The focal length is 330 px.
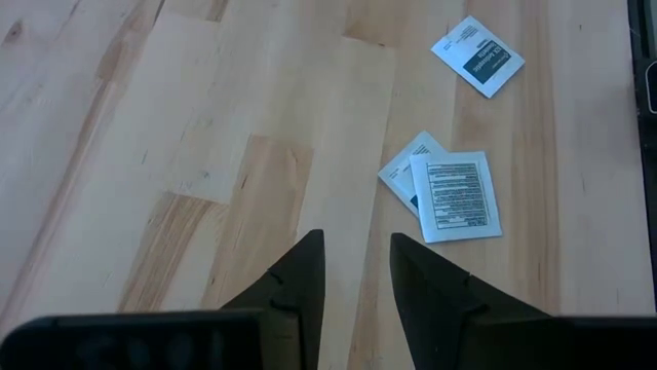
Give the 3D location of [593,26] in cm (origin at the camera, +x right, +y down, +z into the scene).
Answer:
(21.4, -13.2, 26.8)

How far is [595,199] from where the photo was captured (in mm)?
224

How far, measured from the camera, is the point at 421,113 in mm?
231

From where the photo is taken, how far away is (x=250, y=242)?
19.7cm

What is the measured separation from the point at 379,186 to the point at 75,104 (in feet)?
0.664

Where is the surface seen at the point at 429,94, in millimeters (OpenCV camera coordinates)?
(70, -67, 236)

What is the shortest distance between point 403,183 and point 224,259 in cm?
11.9

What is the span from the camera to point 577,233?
8.49 inches

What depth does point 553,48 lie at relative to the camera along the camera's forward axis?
10.14 inches

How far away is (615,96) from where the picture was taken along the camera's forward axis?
0.250 m

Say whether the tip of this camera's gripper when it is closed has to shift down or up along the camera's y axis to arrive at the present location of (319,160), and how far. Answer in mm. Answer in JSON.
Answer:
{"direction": "up", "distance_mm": 37}

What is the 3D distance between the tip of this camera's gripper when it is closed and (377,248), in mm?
96

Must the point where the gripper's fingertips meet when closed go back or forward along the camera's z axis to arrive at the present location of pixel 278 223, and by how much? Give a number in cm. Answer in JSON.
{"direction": "forward", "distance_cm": 9.2}

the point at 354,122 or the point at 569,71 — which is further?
the point at 569,71

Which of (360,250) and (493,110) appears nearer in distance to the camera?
(360,250)

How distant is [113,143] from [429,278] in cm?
21.2

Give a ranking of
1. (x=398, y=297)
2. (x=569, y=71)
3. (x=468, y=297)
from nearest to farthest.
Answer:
(x=468, y=297), (x=398, y=297), (x=569, y=71)

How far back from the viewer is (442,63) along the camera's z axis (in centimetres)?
24.5

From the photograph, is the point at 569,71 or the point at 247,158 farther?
the point at 569,71

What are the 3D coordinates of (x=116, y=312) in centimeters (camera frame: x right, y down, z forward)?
(-11.8, 6.8, 18.0)

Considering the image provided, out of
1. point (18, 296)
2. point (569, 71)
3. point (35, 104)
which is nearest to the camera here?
point (18, 296)

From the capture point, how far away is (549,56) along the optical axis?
25.5 centimetres

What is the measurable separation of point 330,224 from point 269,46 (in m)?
0.134

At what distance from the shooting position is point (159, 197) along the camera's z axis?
0.200 m

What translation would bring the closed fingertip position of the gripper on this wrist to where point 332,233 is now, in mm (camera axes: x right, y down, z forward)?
(-10, 9, 93)

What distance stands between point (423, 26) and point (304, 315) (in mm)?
251

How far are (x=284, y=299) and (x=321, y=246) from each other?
33mm
